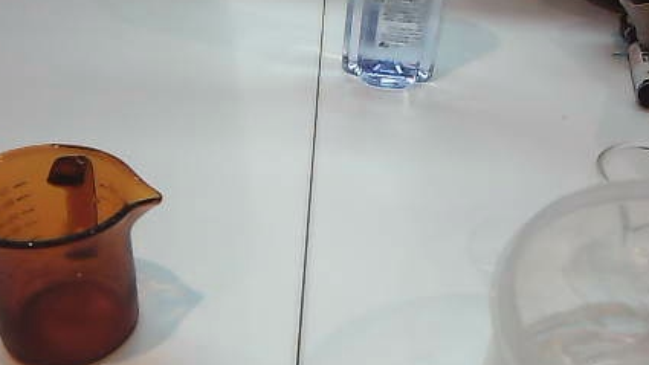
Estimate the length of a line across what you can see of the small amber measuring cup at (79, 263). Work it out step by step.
True size ≈ 7.7 cm
Endpoints: (17, 149), (121, 341)
Apparent size = √((121 - 17)² + (341 - 149)²) = 218 px
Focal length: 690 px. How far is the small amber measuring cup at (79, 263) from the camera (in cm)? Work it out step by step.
Distance = focal length × true size / apparent size = 690 × 7.7 / 218 = 24.4 cm
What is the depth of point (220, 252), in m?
0.308
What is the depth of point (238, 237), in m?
0.318
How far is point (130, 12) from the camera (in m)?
0.508
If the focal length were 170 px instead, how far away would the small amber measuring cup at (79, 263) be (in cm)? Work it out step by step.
Distance = focal length × true size / apparent size = 170 × 7.7 / 218 = 6.0 cm
